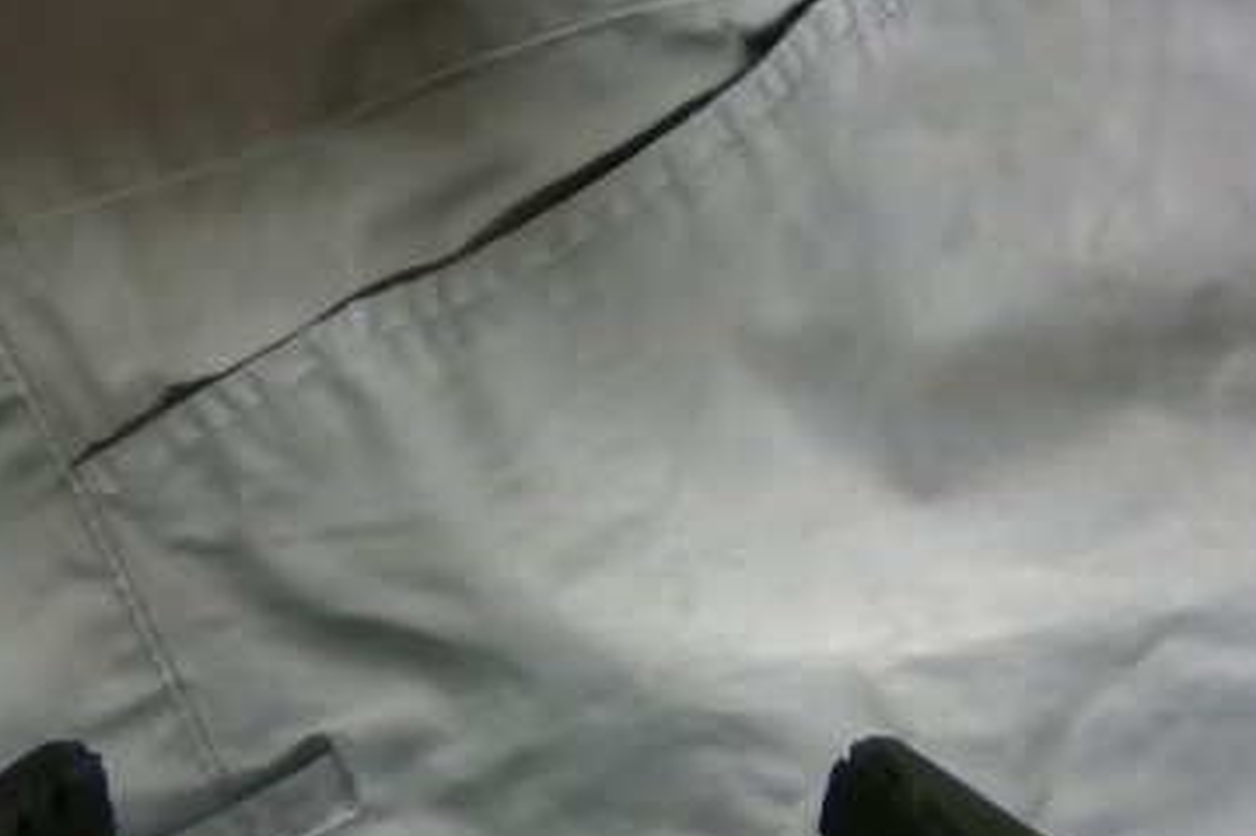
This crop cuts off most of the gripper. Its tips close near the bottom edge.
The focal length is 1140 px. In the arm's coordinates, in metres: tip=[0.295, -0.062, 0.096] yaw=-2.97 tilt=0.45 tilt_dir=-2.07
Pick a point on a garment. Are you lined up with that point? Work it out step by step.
Garment: pixel (439, 466)
Spot straight below the gripper: (295, 529)
Offset right in the picture: about 0.025 m
Offset up in the picture: about 0.010 m
Picture right, in the arm's axes = (cos(yaw), sin(yaw)) = (cos(-2.97), sin(-2.97)) = (-0.985, -0.171)
Picture up, in the arm's axes = (-sin(yaw), cos(yaw)) = (0.171, -0.985)
Move = offset right * picture right + offset up * picture up = 0.025 * (-0.985, -0.171) + 0.010 * (0.171, -0.985) = (-0.023, -0.014) m
New position = tip + move = (0.295, -0.062) + (-0.023, -0.014) = (0.272, -0.076) m
Distance to move = sqrt((-0.023)^2 + (-0.014)^2) = 0.027 m
Lined up (within 0.02 m)? 0.027 >= 0.02, so no
